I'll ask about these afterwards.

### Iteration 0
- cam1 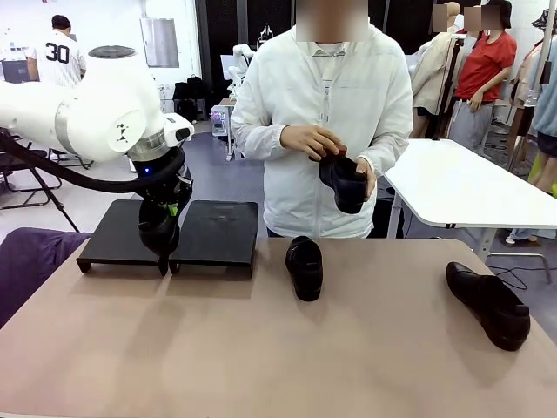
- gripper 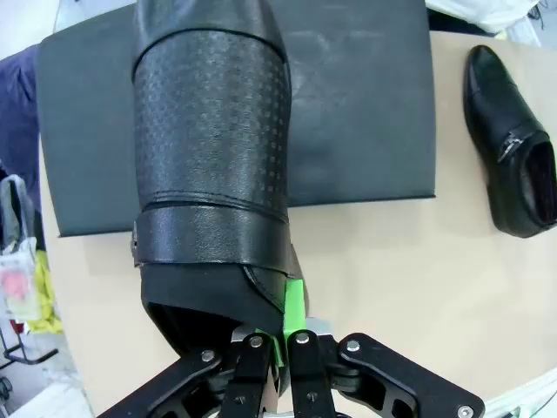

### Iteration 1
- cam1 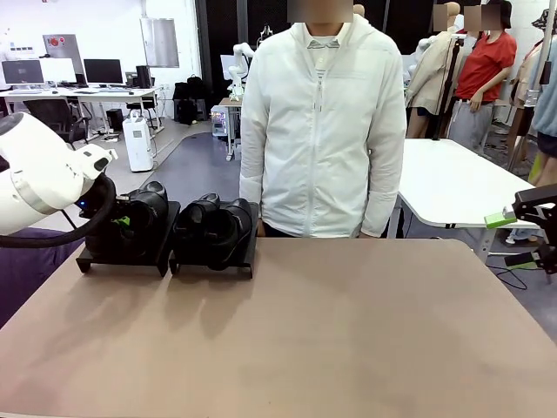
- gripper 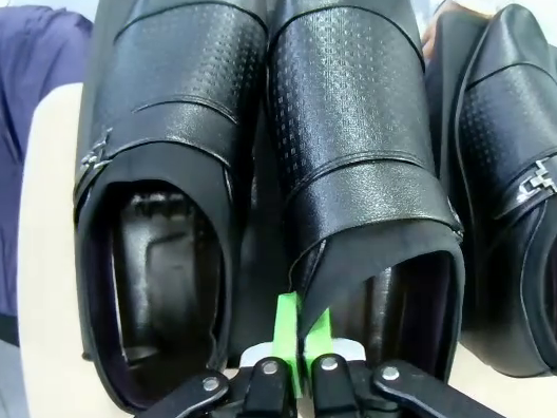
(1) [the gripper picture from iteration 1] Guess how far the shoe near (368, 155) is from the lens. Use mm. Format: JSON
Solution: {"result_mm": 125}
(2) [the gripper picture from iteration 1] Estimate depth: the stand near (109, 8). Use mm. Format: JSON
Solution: {"result_mm": 207}
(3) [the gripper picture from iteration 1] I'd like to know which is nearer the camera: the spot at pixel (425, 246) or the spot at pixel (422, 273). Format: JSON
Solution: {"result": "spot at pixel (425, 246)"}
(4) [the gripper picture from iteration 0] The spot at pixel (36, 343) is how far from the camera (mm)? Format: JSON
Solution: {"result_mm": 1335}
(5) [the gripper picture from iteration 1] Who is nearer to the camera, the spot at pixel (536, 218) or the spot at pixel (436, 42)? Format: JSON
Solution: {"result": "spot at pixel (536, 218)"}
